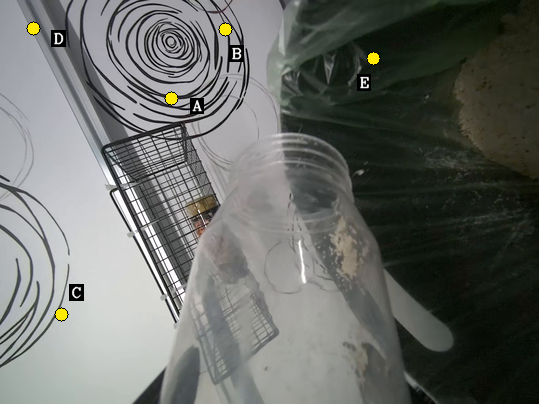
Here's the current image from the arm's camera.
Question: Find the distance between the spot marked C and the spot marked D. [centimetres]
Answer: Around 39.9cm.

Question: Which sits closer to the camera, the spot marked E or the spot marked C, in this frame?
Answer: The spot marked E is closest.

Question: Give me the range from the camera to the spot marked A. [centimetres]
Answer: Depth: 41.9cm.

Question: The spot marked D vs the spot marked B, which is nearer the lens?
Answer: Looks like the spot marked D.

